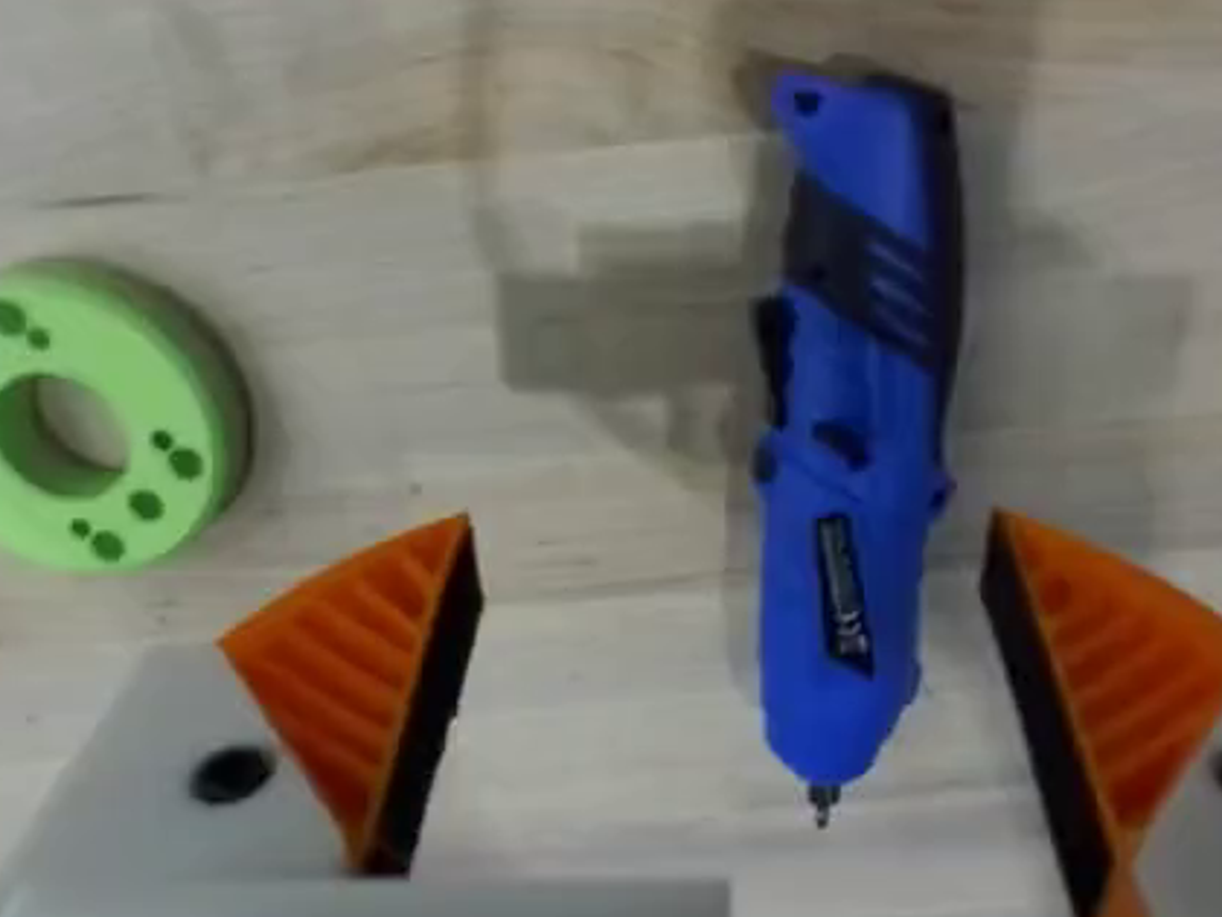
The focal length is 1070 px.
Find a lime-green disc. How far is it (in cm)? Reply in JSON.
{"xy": [56, 318], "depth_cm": 28.2}
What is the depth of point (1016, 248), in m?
0.293
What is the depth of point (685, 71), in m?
0.274
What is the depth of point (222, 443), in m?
0.301
